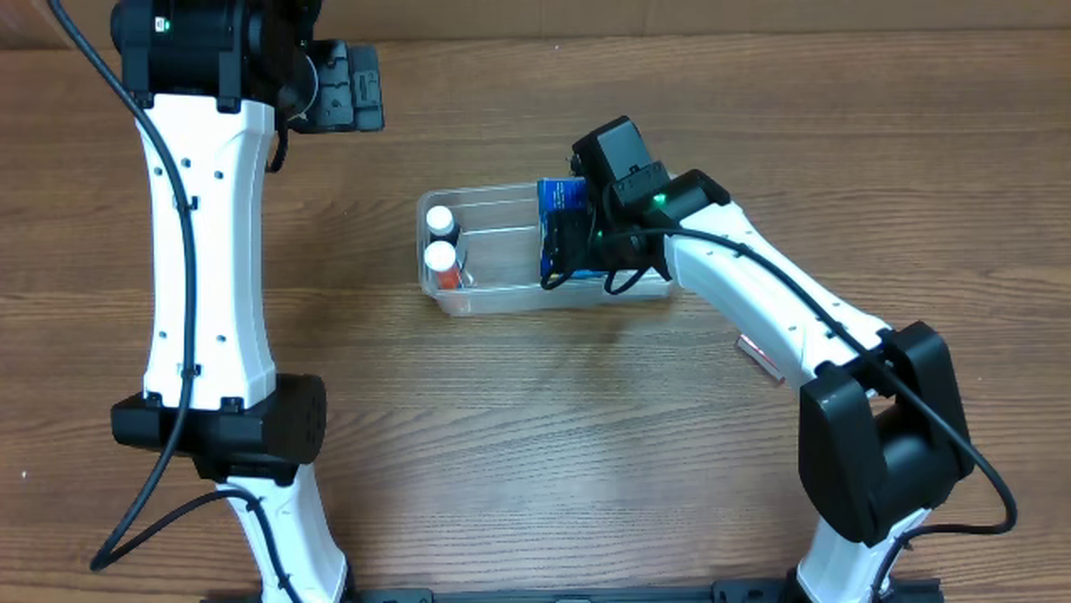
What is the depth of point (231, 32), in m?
0.41
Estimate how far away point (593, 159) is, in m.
0.69
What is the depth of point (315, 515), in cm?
62.1
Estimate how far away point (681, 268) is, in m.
0.59
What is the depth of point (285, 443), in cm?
47.7
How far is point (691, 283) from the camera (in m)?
0.60
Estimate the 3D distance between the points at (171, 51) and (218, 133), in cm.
4.9
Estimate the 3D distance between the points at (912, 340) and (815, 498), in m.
0.13
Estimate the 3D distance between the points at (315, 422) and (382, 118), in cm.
25.0
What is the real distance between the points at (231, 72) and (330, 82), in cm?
18.8
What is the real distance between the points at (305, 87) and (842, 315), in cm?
39.8
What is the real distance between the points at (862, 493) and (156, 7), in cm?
49.0
